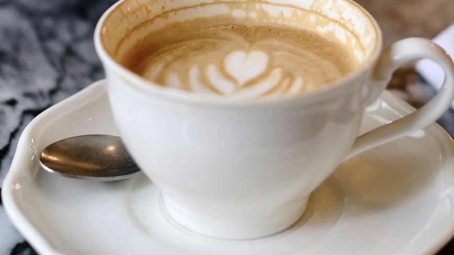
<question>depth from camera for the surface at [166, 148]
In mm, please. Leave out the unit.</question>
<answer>385</answer>
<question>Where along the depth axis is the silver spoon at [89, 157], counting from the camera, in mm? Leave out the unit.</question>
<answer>428</answer>
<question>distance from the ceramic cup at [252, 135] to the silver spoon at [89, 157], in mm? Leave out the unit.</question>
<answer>82</answer>
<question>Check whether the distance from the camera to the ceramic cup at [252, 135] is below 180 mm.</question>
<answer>No.</answer>
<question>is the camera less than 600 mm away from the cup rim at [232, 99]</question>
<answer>Yes.</answer>
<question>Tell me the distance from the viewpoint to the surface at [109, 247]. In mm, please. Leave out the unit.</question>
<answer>393</answer>
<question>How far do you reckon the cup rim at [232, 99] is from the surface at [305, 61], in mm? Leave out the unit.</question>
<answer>60</answer>
